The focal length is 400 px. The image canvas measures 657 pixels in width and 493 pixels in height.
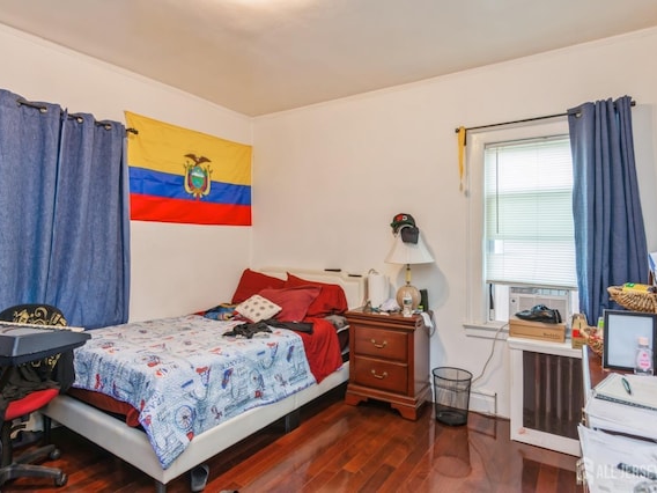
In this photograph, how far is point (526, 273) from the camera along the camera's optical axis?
2.93 metres

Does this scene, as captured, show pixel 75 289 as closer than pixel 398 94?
Yes

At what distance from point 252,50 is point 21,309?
219 centimetres

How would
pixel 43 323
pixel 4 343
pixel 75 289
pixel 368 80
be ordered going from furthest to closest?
pixel 368 80 > pixel 75 289 > pixel 43 323 > pixel 4 343

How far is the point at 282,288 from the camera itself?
3709 mm

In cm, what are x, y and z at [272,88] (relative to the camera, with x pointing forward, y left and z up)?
(349, 49, 138)

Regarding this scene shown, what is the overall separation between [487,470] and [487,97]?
254 cm

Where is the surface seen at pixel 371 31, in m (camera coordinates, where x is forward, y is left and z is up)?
(2.54, -0.28, 1.37)

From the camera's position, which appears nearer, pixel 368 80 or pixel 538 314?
pixel 538 314

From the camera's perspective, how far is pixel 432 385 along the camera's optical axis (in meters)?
3.23

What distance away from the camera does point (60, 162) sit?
270cm

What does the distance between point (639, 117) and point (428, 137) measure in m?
1.37

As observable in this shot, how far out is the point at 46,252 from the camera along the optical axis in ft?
8.50

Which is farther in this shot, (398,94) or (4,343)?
(398,94)

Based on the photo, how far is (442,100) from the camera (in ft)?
10.5

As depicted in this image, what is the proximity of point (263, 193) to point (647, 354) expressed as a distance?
3491 millimetres

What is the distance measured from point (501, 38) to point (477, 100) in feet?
1.70

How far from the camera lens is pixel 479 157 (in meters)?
3.07

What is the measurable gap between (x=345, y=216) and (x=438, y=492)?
2.31 metres

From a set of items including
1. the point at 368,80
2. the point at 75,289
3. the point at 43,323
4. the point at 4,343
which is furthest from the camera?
the point at 368,80

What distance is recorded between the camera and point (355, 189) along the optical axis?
365cm

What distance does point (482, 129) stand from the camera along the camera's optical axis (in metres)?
3.04

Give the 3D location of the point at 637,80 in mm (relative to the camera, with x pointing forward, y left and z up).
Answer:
(2537, -1971, 1057)
